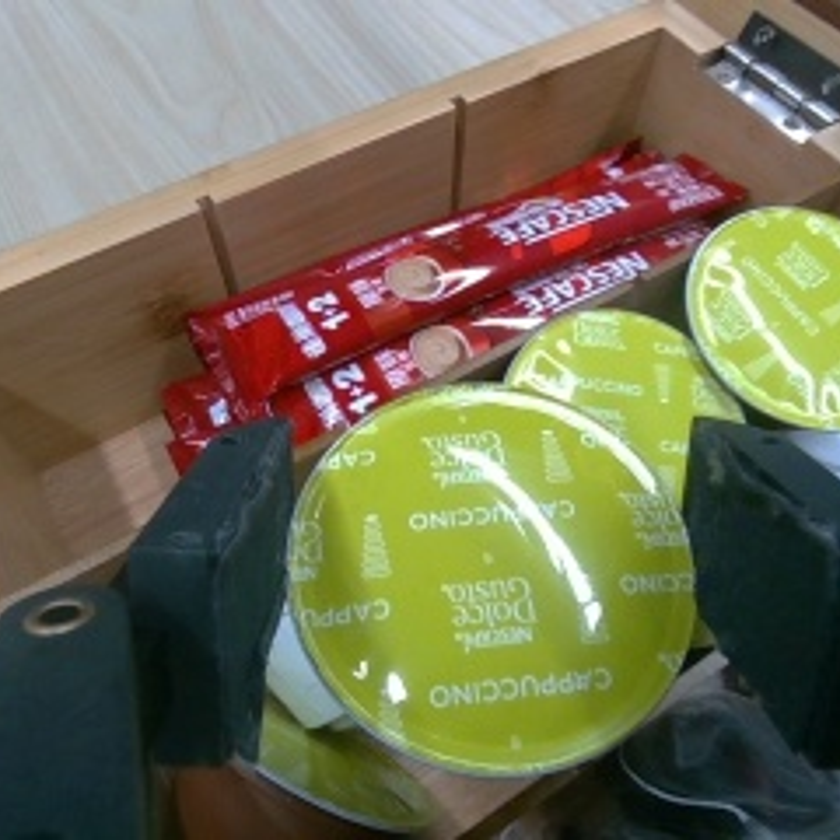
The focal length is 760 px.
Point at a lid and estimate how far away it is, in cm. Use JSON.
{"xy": [491, 603], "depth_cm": 8.5}
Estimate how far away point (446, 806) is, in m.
0.158
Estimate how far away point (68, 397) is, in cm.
19.5
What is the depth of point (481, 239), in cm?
19.2
